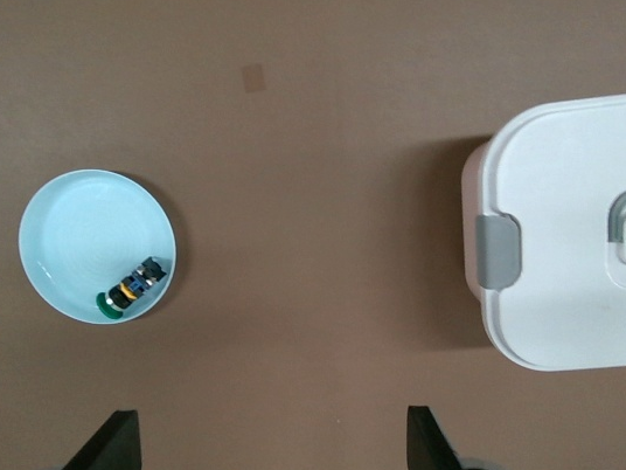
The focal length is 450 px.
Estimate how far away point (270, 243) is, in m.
0.545
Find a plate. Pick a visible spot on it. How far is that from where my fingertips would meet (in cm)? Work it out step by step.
Where the fingertips would meet: pixel (276, 416), depth ≈ 16.4 cm
Plate: pixel (92, 225), depth ≈ 54.0 cm
Forward = object depth - fingertip depth = 54.0 - 16.4 = 37.6 cm
Right of the fingertips ≈ -24.4 cm
Down from the fingertips ≈ -8.6 cm
Straight-line distance = √(forward² + right² + down²) = √(37.6² + (-24.4)² + (-8.6)²) = 45.6 cm
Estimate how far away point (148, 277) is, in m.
0.516
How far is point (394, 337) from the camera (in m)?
0.565
